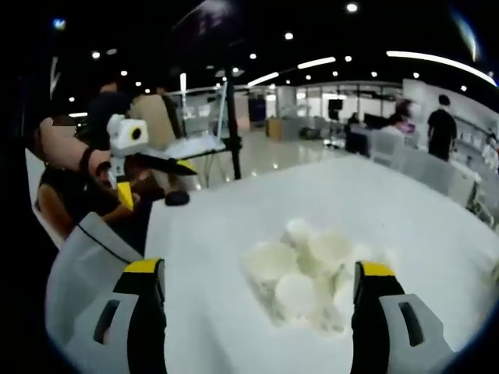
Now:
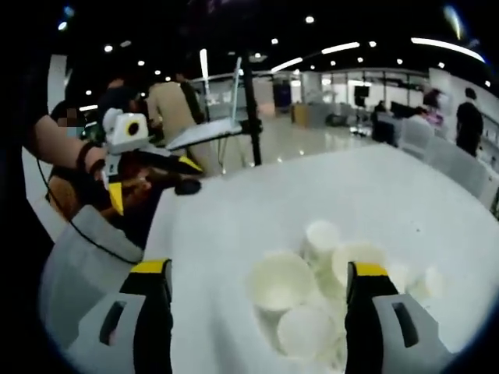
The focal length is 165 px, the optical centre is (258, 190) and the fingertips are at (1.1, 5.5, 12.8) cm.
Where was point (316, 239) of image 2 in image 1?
[295, 231]
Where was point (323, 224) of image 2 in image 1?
[300, 222]
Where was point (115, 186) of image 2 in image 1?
[124, 185]
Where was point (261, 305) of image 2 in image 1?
[257, 279]
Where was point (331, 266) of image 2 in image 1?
[309, 250]
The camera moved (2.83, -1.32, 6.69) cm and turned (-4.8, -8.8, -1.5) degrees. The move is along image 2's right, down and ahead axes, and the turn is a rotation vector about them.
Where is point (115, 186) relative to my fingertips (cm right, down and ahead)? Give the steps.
Same point in image 1: (124, 185)
Lens distortion: too large to triangulate
Estimated depth ~ 15.2 cm
Right of the camera ~ -18.1 cm
Down from the camera ~ -0.5 cm
Offset = (right, down, depth) - fingertips = (-18.1, -0.5, 15.2) - (1.1, 5.5, 12.8) = (-19.2, -6.0, 2.4) cm
If I closed now, would that point be between the fingertips? no
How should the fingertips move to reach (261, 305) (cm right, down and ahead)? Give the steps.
Same point in image 1: (257, 279)
Lens distortion: too large to triangulate
Estimated depth ~ 13.5 cm
Right of the camera ~ 0.3 cm
Down from the camera ~ 11.5 cm
Offset = (right, down, depth) - fingertips = (0.3, 11.5, 13.5) - (1.1, 5.5, 12.8) = (-0.8, 6.0, 0.7) cm
If I closed now, would that point be between the fingertips? no
